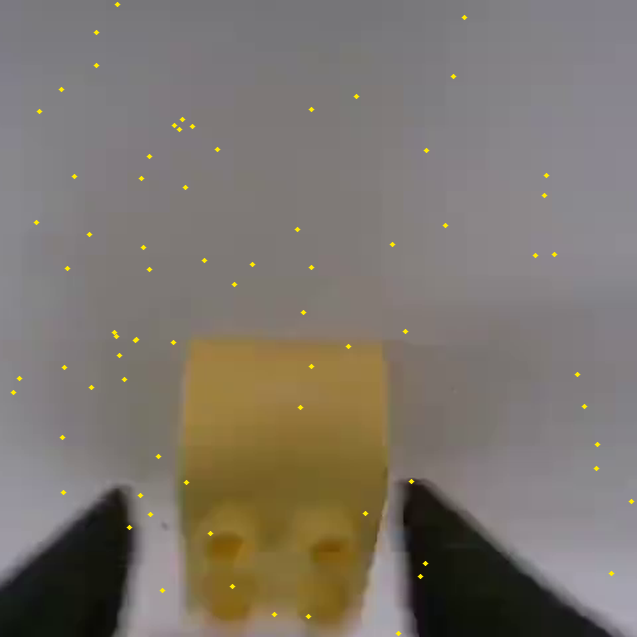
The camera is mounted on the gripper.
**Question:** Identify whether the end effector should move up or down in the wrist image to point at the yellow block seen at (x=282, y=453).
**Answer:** Up

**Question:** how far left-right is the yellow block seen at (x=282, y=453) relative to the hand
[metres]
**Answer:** Right: 0.002 meters

